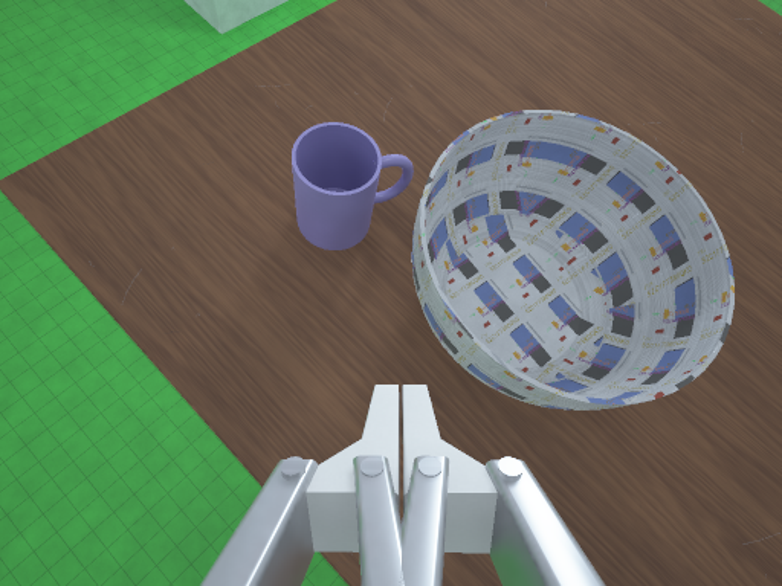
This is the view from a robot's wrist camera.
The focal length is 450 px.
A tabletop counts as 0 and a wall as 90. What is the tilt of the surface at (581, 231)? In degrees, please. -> 55
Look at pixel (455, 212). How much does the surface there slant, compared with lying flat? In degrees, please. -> 58
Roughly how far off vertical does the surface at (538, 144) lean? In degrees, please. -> 6
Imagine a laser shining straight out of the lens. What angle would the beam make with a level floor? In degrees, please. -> 66
